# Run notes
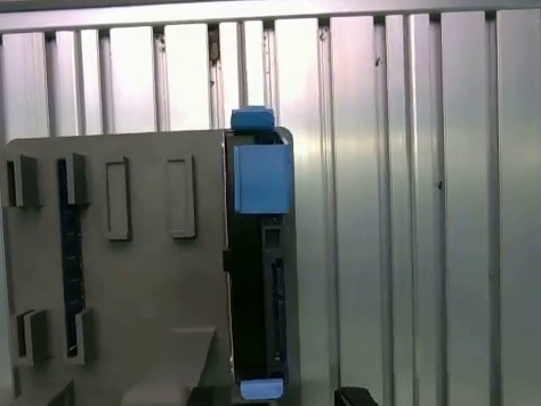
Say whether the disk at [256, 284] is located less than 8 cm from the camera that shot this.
no

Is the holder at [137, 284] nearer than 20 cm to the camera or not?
no

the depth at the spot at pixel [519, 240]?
approx. 34.2 cm

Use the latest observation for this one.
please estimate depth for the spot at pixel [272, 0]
approx. 33.6 cm

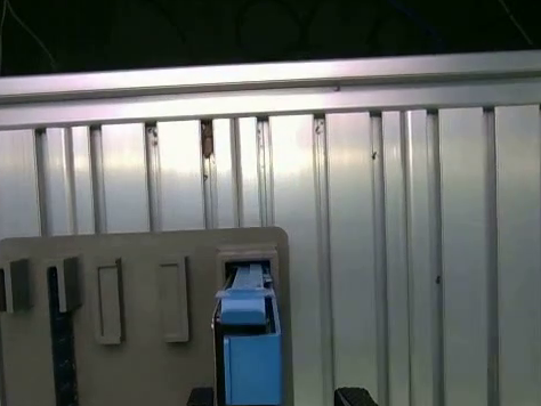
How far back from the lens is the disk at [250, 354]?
approx. 16.3 cm

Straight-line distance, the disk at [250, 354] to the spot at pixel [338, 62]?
approx. 23.1 cm

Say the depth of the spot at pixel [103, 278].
approx. 30.4 cm

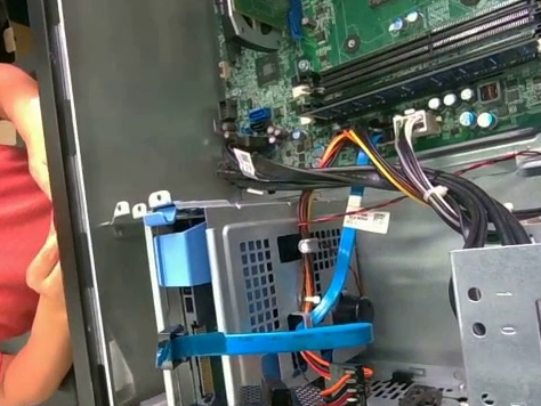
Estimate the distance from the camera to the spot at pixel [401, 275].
approx. 31.4 cm

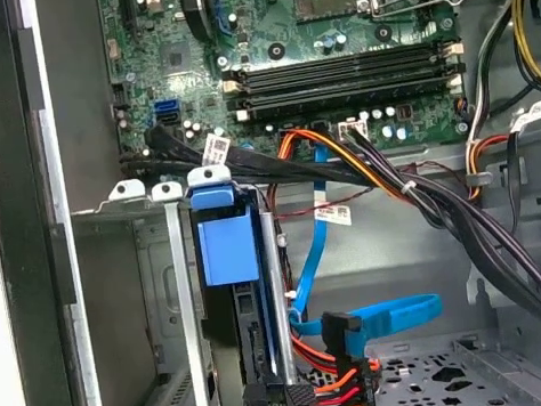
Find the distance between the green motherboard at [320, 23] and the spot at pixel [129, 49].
approx. 13.6 cm

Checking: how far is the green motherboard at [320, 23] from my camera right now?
approx. 32.7 cm

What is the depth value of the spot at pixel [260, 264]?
approx. 19.2 cm

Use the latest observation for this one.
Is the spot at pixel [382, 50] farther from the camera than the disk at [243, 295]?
yes

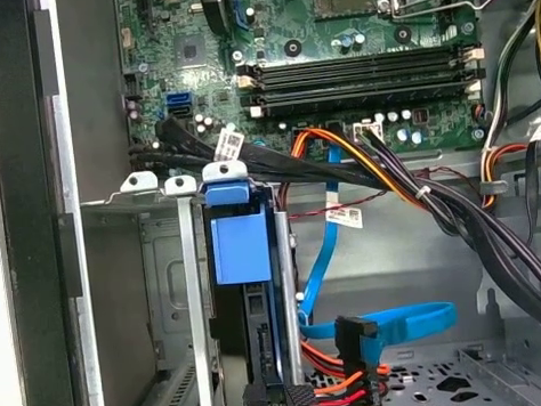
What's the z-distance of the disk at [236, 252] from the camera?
approx. 17.6 cm

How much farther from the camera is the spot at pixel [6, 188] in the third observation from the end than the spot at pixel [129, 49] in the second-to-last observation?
38.6 cm

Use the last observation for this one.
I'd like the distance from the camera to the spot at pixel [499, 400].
approx. 25.3 cm

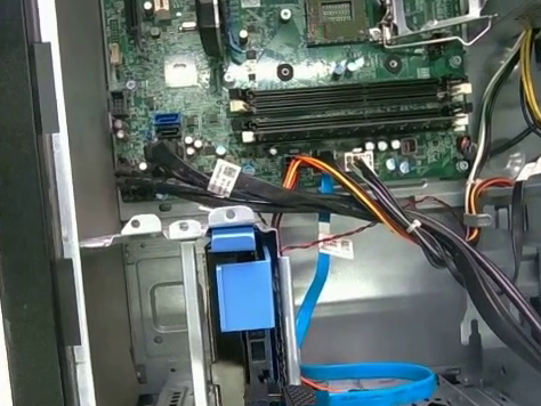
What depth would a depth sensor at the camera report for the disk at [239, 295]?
approx. 17.1 cm

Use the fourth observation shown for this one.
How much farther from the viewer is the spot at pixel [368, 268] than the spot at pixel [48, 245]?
approx. 17.3 cm

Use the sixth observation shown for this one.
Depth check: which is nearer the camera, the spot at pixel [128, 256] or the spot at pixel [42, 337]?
the spot at pixel [42, 337]

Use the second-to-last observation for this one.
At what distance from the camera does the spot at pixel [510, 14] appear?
approx. 32.9 cm

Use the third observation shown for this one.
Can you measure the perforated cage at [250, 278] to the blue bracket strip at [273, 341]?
approx. 7.2 cm

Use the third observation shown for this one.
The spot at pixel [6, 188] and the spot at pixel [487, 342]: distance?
approx. 76.4 cm

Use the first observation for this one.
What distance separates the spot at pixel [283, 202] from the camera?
approx. 17.3 cm

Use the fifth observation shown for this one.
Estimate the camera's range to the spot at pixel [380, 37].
approx. 32.1 cm

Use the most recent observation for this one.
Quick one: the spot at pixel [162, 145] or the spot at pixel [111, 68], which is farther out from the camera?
the spot at pixel [111, 68]

